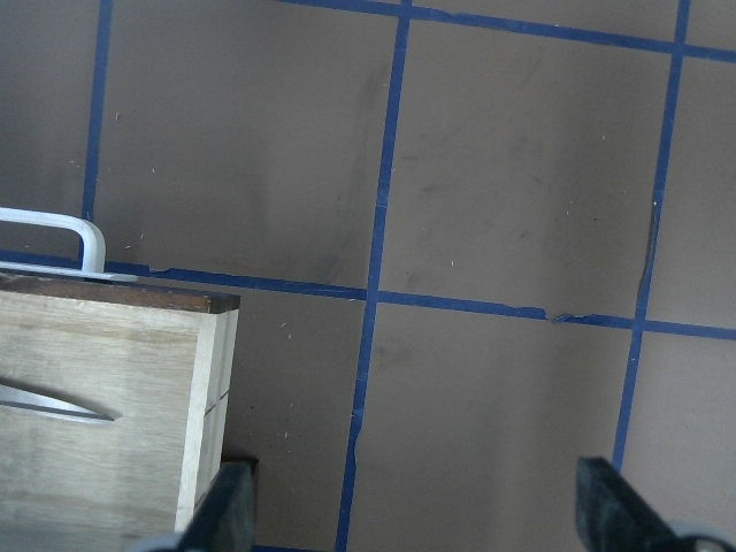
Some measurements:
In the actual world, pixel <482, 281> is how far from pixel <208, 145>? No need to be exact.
I'd say 26 cm.
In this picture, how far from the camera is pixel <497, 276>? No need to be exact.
The camera is 46 cm from pixel <497, 276>.
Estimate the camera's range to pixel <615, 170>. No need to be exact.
46 cm or so.
